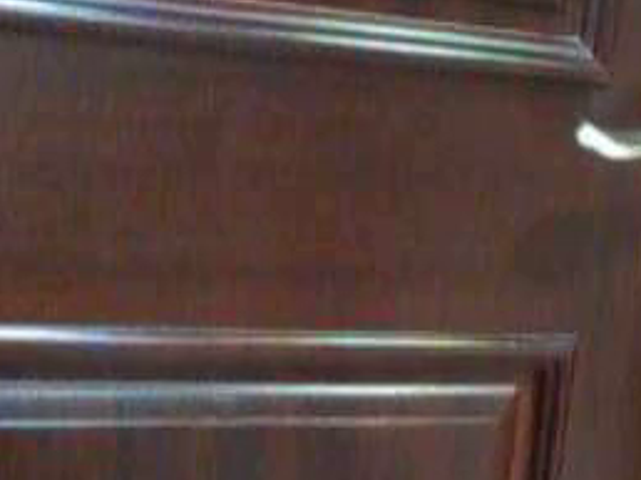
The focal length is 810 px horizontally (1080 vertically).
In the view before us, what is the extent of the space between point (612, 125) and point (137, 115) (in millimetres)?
266

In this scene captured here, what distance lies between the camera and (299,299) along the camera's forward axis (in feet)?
1.546

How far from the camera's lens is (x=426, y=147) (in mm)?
457

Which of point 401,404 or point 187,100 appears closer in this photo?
point 187,100

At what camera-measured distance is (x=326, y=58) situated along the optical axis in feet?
1.453

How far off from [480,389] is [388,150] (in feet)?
0.423

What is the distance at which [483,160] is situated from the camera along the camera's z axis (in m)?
0.461

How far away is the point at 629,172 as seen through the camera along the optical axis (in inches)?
18.46

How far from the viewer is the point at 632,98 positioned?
460 millimetres

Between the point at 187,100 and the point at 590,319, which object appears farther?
the point at 590,319

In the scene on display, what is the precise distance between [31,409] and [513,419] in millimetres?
284

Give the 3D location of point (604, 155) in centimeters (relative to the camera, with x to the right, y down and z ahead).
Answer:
(15.7, -3.6, 42.9)

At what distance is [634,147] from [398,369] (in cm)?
16.9

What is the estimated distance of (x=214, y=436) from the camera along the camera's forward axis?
48.5cm

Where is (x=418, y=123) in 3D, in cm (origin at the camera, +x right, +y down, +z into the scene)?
(5.6, -4.9, 45.4)

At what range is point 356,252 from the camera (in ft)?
1.533
